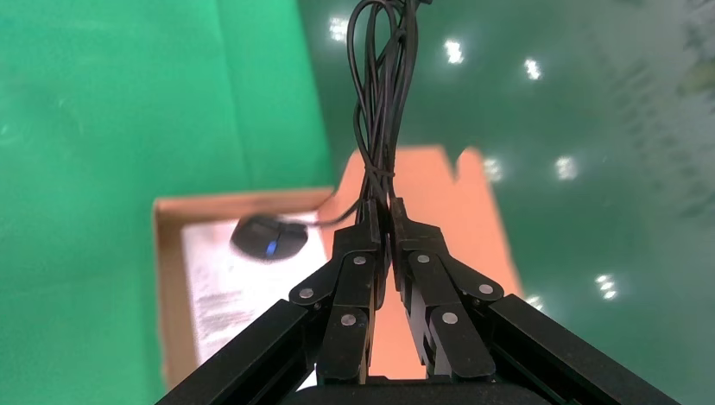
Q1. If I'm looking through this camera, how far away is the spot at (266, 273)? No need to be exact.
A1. 396 millimeters

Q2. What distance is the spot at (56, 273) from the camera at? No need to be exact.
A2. 317 millimeters

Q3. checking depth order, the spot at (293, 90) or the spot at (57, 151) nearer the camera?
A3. the spot at (57, 151)

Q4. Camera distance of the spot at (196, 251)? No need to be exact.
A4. 374 millimeters

